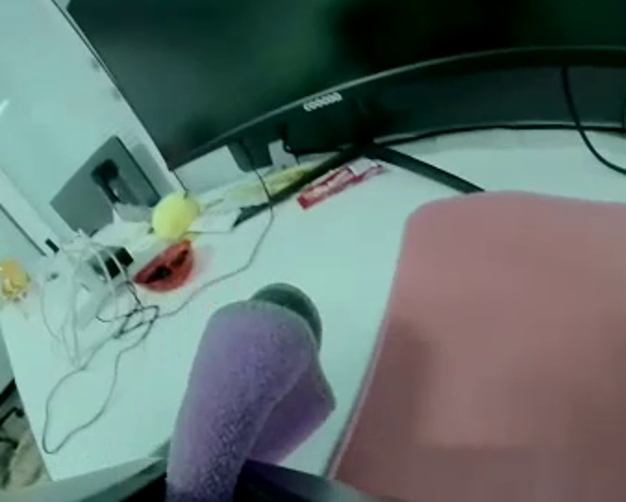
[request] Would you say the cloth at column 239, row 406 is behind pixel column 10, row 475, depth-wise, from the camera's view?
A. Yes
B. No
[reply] B
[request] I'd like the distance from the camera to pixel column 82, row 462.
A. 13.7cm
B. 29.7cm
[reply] A
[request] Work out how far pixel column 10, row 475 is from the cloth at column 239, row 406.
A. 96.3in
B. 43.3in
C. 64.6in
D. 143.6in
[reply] A
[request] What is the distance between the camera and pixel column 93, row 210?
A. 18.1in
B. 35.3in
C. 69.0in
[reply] B
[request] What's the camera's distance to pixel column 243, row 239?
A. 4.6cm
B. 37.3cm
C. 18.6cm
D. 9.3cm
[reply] B
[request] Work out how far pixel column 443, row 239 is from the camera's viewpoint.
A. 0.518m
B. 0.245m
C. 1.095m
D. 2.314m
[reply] B
